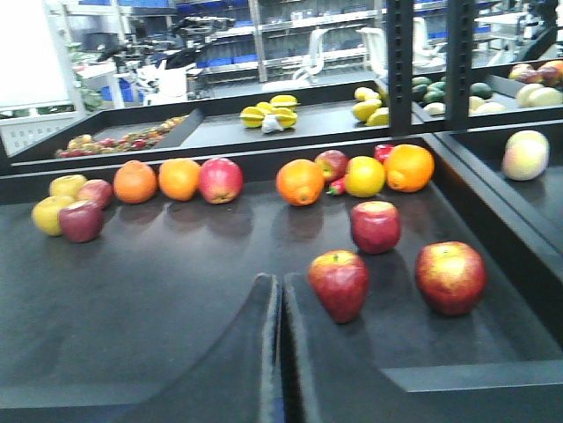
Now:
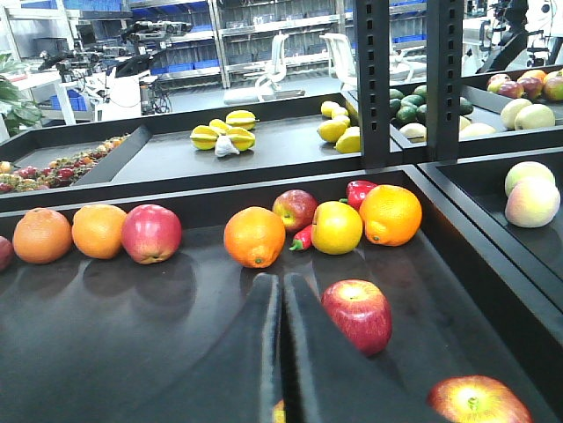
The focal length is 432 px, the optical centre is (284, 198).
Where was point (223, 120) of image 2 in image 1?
[269, 102]
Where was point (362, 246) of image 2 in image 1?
[384, 192]
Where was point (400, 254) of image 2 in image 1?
[414, 197]
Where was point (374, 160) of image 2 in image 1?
[398, 130]
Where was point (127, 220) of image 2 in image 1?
[203, 169]
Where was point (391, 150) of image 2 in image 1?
[414, 123]
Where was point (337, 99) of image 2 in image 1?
[370, 85]
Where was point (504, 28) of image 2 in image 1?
[536, 23]
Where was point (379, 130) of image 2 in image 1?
[403, 104]
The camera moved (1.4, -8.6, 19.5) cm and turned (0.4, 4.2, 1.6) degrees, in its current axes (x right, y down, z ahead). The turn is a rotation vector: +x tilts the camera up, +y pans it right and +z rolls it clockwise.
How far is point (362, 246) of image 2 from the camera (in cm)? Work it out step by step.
Same point in image 1: (384, 192)
Lens distortion: small
With the camera's turn undone = (384, 192) rotated by (-0.4, -4.2, -1.6) degrees = (351, 193)
Disparity in y = 193 − 246 = -53 px
Pixels from centre = 193 − 198 = -5 px
Depth = (focal length × move down − pixels from centre × move ahead) ÷ disparity = (432 × (-8.6) − (-5) × 19.5) ÷ (-53) = (-3715.2 − (-97.5)) ÷ (-53) = -3617.7 ÷ (-53) = 68.3 cm
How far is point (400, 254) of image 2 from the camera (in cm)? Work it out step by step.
Same point in image 1: (414, 197)
Lens distortion: small
With the camera's turn undone = (414, 197) rotated by (-0.4, -4.2, -1.6) degrees = (380, 197)
Disparity in y = 197 − 254 = -57 px
Pixels from centre = 197 − 198 = -1 px
Depth = (focal length × move down − pixels from centre × move ahead) ÷ disparity = (432 × (-8.6) − (-1) × 19.5) ÷ (-57) = (-3715.2 − (-19.5)) ÷ (-57) = -3695.7 ÷ (-57) = 64.8 cm
